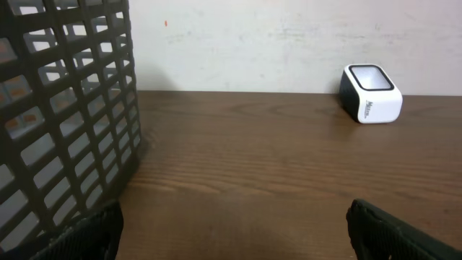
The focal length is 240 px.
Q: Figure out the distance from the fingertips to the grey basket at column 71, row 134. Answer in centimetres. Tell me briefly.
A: Distance from the fingertips to the grey basket: 17.9 centimeters.
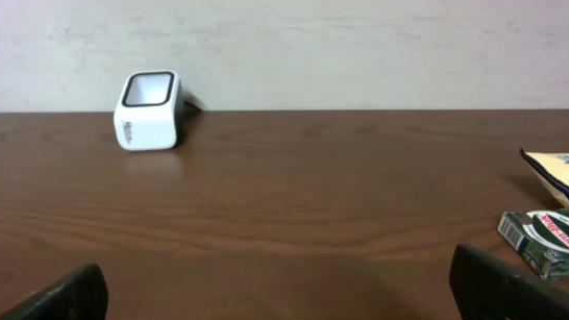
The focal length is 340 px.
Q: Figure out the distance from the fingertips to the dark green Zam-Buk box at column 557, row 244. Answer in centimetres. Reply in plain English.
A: Distance from the fingertips to the dark green Zam-Buk box: 31.2 centimeters.
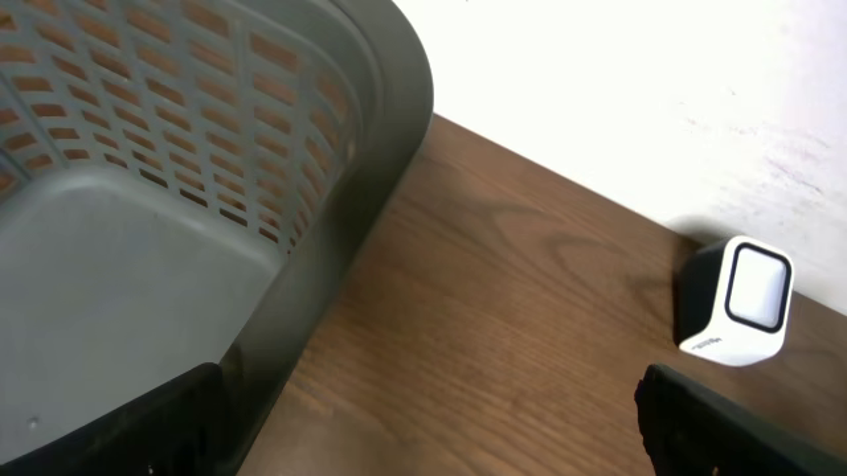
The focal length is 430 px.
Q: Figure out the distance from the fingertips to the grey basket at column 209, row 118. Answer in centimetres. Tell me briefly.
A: Distance from the fingertips to the grey basket: 23.5 centimeters.
